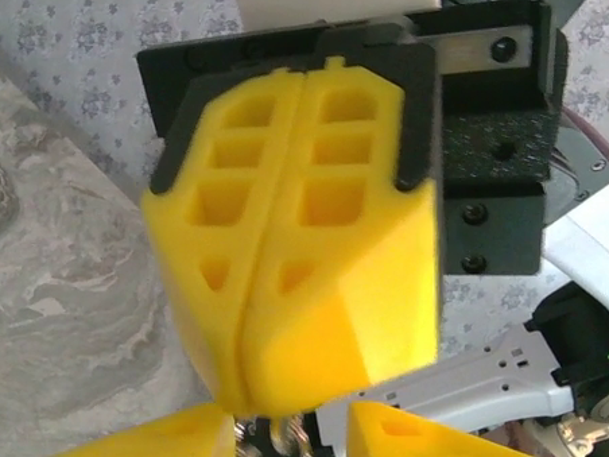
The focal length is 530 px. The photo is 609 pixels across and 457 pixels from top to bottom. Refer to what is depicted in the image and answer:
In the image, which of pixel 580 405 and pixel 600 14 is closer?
pixel 580 405

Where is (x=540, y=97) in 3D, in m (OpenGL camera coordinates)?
(0.050, 0.028, -0.115)

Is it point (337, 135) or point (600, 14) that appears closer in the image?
point (337, 135)

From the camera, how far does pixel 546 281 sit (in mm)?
726

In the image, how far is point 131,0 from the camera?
24.83 inches

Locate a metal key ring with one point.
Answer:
(280, 446)

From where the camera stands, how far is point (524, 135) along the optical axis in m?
0.12

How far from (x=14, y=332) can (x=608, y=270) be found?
17.66 inches

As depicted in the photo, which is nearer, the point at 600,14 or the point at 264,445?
the point at 264,445

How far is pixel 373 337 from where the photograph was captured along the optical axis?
7.2 centimetres

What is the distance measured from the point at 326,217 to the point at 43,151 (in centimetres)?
62.1

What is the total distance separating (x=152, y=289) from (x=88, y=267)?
87mm

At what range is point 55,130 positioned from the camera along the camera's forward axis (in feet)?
2.13

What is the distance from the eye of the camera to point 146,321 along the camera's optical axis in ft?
1.91

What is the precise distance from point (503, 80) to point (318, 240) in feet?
0.22

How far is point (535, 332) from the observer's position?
394 millimetres

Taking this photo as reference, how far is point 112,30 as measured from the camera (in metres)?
0.65

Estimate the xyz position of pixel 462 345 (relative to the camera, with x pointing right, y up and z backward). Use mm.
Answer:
(230, -171, -783)
